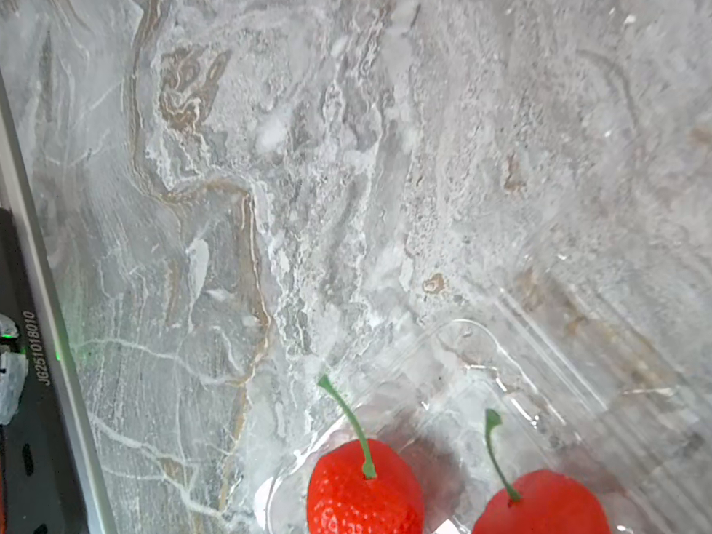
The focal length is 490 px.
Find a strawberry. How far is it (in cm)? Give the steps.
Position in the image: (366, 509)
Edges: (314, 469), (415, 480)
Size in the image = √((415 - 314)² + (480 - 469)²) = 102 px
True size ≈ 3.2 cm
Depth = focal length × true size / size in the image = 490 × 3.2 / 102 = 15.4 cm
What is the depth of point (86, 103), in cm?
28.7
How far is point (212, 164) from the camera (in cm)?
24.1
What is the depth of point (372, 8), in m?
0.222
